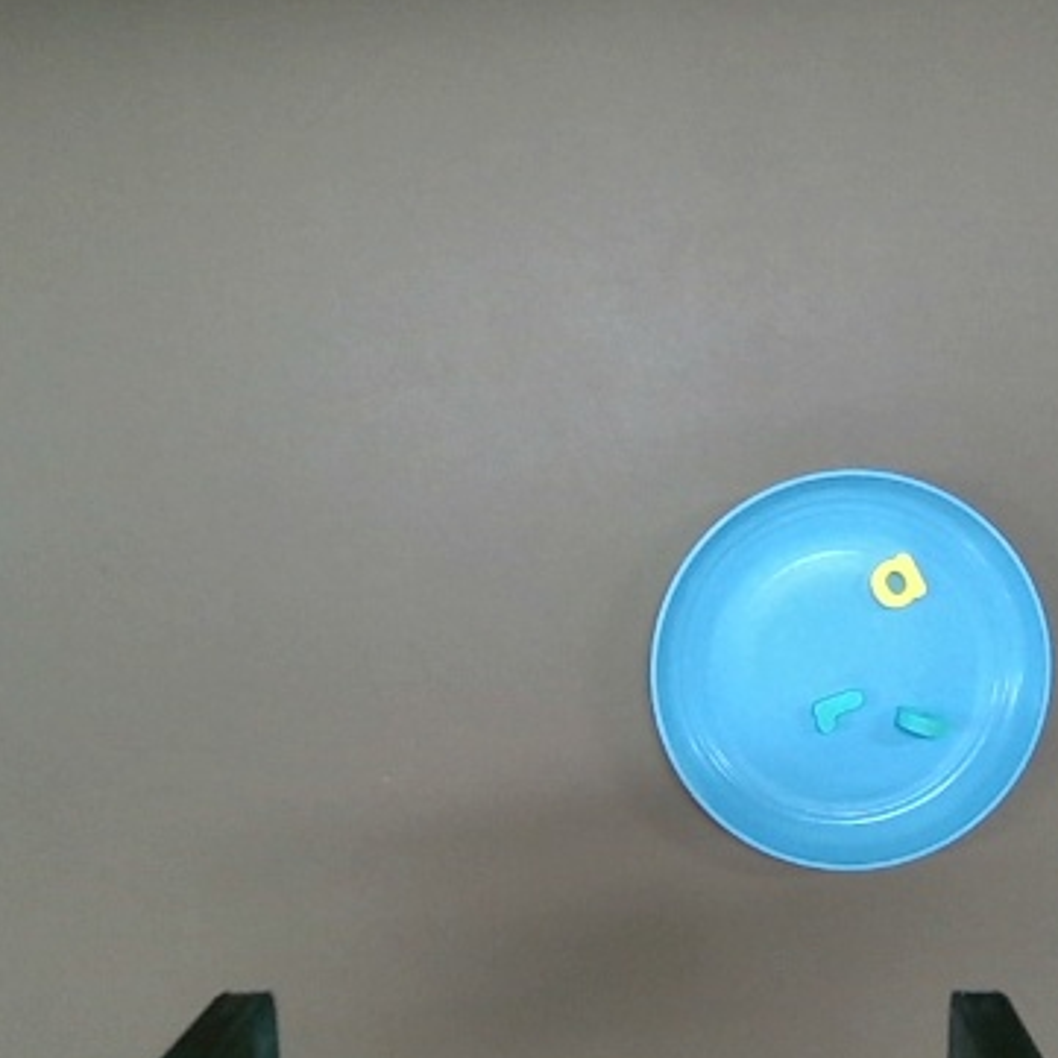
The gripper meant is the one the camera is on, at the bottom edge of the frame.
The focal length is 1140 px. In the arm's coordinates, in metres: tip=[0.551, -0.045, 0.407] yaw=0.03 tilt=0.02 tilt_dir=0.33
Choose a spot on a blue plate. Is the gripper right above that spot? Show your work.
Blue plate: pixel (775, 625)
Going straight down, the gripper lands at: (655, 649)
Offset right in the picture ≈ 0.060 m
Offset up in the picture ≈ 0.008 m
Picture right, in the arm's axes = (cos(yaw), sin(yaw)) = (cos(0.03), sin(0.03)) = (1.000, 0.030)
Picture up, in the arm's axes = (-sin(yaw), cos(yaw)) = (-0.030, 1.000)
Move = offset right * picture right + offset up * picture up = 0.060 * (1.000, 0.030) + 0.008 * (-0.030, 1.000) = (0.060, 0.010) m
Target = tip + move = (0.551, -0.045) + (0.060, 0.010) = (0.611, -0.035) m
Distance to move = sqrt(0.060^2 + 0.010^2) = 0.061 m
Lined up (within 0.02 m)? 0.061 >= 0.02, so no
